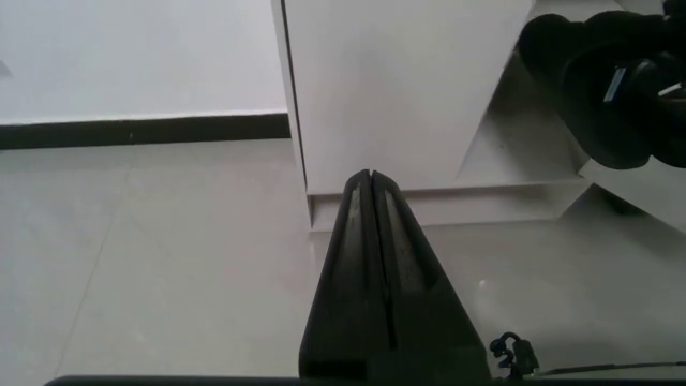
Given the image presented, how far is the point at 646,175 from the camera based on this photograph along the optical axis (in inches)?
17.15

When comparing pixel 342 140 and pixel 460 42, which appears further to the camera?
pixel 342 140

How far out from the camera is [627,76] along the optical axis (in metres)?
0.270

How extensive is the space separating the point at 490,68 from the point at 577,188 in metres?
0.309

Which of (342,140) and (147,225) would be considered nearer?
(342,140)

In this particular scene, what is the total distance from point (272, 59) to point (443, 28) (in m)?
0.344

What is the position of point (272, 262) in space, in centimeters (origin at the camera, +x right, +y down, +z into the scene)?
(-10.9, 10.2, 57.0)

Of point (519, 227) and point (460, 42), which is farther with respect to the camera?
point (519, 227)

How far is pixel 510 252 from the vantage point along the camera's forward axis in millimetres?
587

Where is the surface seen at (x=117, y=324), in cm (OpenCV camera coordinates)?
(-32.8, 18.4, 51.5)

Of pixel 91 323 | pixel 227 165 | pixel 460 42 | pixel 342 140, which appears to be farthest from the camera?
pixel 227 165

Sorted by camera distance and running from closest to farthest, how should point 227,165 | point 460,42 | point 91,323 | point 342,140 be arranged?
1. point 460,42
2. point 342,140
3. point 91,323
4. point 227,165

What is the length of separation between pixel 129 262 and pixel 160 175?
17.0 cm

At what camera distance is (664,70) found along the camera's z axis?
0.257 meters

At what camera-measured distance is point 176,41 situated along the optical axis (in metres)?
0.544

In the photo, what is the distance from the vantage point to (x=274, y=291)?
54.5 centimetres

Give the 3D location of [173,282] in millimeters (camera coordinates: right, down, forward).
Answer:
(-262, 130, 549)

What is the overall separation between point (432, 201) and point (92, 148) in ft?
2.151

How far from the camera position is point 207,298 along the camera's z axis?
0.536 metres

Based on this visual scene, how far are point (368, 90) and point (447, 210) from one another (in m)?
0.318

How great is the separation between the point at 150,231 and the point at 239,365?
27.6 cm

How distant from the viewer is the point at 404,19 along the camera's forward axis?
304 millimetres

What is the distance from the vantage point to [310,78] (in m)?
0.343
